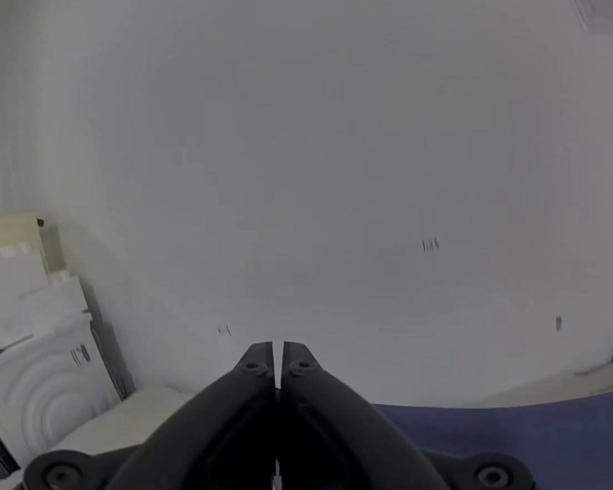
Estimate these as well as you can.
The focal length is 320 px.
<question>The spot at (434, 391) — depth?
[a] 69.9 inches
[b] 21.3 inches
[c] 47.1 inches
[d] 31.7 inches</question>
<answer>d</answer>
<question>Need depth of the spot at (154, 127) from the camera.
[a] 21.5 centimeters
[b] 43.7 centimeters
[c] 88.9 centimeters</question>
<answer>c</answer>
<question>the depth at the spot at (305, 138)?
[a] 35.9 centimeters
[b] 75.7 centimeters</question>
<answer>b</answer>
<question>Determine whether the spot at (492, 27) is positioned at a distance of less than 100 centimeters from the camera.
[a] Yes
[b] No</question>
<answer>a</answer>
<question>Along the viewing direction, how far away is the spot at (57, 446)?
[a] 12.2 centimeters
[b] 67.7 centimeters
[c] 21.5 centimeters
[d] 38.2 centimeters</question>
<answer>b</answer>
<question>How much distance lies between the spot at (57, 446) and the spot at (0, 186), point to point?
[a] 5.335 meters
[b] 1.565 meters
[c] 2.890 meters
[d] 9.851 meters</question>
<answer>b</answer>
